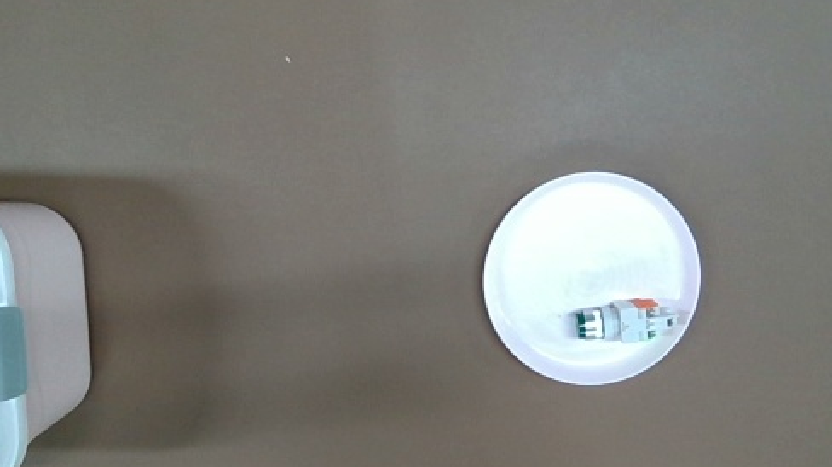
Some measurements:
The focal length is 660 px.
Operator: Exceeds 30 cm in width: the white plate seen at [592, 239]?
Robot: no
